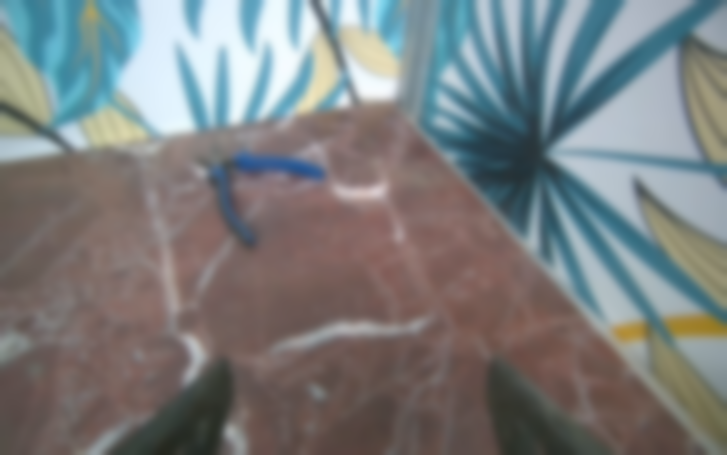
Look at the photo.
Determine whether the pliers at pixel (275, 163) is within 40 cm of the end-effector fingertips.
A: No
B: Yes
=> B
